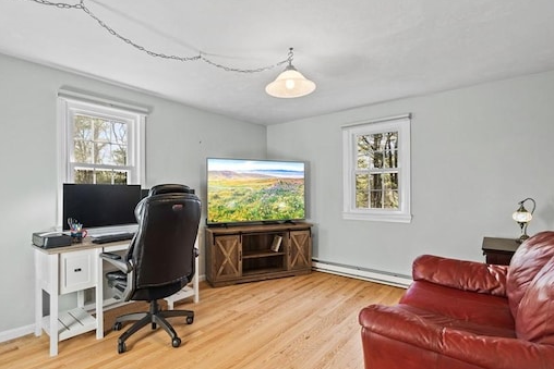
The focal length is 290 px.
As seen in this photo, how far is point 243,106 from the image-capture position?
397cm

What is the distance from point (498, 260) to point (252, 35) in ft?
9.36

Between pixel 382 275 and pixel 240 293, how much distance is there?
75.1 inches

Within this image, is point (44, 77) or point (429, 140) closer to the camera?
point (44, 77)

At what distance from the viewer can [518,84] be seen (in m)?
3.27

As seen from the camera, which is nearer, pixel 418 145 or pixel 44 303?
pixel 44 303

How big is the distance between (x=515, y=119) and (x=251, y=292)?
11.3 ft

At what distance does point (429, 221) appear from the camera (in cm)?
375

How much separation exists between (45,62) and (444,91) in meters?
4.24

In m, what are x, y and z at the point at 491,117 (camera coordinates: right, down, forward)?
(2.33, -0.74, 3.41)

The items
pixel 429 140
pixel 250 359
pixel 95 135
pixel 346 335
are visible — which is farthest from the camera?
pixel 429 140

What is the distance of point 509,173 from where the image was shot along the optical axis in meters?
3.31

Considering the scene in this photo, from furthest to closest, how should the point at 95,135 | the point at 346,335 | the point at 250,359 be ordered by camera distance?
the point at 95,135 > the point at 346,335 > the point at 250,359

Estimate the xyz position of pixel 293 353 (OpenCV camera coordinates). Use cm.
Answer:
(12, 128, 215)

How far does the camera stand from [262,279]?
3.90 m

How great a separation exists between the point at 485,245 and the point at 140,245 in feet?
10.1

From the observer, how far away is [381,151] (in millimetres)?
4159

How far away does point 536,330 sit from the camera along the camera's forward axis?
1215 millimetres

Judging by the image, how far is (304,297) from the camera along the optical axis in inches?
130

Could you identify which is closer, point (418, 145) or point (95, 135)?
point (95, 135)

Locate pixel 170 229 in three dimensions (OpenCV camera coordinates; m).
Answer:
(-0.84, 0.35, 2.15)

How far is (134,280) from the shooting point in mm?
2050

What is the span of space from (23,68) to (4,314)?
83.2 inches
